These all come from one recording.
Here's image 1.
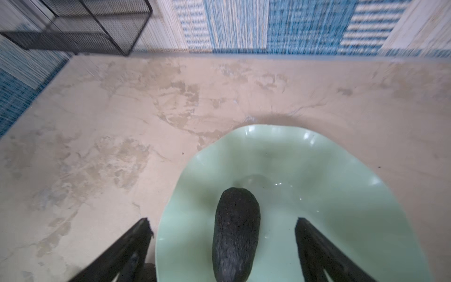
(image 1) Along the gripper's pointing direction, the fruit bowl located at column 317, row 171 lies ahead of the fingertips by 8.3 centimeters.
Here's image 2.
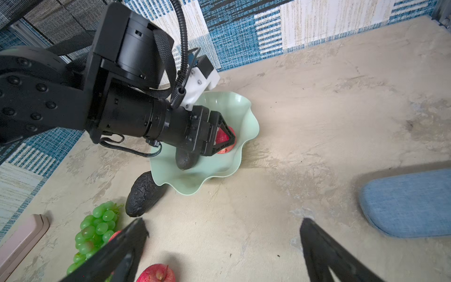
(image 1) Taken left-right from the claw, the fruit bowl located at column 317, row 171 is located 10.9 centimeters right.
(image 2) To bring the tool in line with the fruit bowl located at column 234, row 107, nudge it right.
